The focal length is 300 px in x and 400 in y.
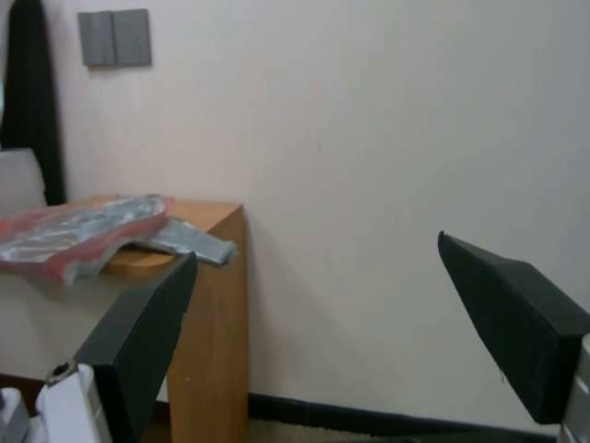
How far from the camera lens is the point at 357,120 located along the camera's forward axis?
25.57 inches

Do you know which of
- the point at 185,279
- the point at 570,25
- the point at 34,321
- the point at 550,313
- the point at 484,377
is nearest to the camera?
the point at 550,313

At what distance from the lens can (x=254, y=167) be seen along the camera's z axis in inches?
27.60

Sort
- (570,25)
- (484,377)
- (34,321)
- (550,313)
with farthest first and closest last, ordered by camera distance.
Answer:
(484,377) > (570,25) > (34,321) > (550,313)

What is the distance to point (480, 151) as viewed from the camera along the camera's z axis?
62.3cm

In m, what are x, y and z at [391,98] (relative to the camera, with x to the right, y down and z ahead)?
(0.205, -0.198, 0.631)

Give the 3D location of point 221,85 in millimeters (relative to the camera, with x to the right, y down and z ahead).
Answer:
(-167, -234, 678)

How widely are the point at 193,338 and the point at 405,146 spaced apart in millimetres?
507

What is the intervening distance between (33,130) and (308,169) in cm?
65.2

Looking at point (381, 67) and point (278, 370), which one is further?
point (278, 370)

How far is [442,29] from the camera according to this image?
1.946 ft

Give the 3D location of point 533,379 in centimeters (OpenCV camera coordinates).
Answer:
(6.3, 3.1, 7.8)

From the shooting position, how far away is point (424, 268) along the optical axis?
686 millimetres

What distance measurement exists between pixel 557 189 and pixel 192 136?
0.802m

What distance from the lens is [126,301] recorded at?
0.305 ft

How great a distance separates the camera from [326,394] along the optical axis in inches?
31.10

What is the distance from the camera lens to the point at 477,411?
2.406ft

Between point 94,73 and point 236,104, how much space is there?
0.357 m

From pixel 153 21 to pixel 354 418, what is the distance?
2.874 feet

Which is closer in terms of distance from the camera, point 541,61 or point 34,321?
point 34,321

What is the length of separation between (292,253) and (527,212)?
0.517 meters

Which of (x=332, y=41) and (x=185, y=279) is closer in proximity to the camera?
(x=185, y=279)

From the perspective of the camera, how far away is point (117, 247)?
380mm
